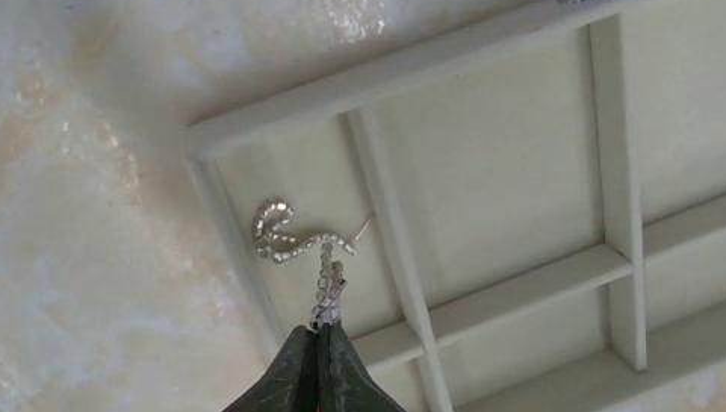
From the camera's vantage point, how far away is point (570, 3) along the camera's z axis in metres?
0.18

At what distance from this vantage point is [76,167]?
0.18 m

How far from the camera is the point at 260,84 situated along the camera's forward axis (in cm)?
18.4

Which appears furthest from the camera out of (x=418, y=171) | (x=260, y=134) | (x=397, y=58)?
(x=418, y=171)

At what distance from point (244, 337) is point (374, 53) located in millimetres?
97

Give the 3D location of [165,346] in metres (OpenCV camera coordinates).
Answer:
(-0.063, 0.045, 0.204)

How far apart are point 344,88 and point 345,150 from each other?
28mm

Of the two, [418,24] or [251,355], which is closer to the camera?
[418,24]

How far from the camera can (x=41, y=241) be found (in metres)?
0.18

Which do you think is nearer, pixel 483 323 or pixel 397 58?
pixel 397 58

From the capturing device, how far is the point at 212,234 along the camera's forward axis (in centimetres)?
19.5

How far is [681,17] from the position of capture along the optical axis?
0.21 metres

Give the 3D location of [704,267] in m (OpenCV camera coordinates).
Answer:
(0.123, 0.022, 0.240)

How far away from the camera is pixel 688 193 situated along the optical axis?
8.97 inches

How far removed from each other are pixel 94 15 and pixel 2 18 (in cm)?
2.2

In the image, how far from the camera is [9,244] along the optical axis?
0.596 ft

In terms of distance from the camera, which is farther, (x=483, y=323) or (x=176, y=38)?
(x=483, y=323)

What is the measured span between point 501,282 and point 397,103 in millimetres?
72

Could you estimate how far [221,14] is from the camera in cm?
17.5

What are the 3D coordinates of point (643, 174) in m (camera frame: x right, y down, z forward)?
(0.093, -0.010, 0.221)

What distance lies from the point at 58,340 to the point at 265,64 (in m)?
0.10

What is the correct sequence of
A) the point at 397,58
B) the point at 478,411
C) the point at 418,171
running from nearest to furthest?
the point at 397,58
the point at 418,171
the point at 478,411

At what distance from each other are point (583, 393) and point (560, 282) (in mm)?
45
